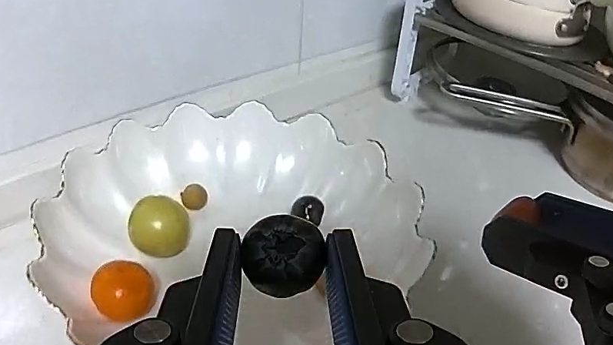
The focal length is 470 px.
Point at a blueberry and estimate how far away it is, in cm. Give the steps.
Position in the image: (281, 259)
Edge pixels: (283, 215), (283, 297)
Size in pixels = 297 - 215 = 82 px
True size ~ 2.2 cm
Distance from the camera = focal length * true size / size in pixels = 470 * 2.2 / 82 = 12.6 cm
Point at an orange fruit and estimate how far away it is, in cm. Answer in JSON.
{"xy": [121, 291], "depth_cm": 28.4}
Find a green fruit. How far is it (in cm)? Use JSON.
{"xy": [156, 227], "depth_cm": 33.3}
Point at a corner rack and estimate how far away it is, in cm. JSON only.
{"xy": [556, 55], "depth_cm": 43.1}
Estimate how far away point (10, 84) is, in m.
0.343
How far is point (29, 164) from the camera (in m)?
0.380
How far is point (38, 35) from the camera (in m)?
0.342
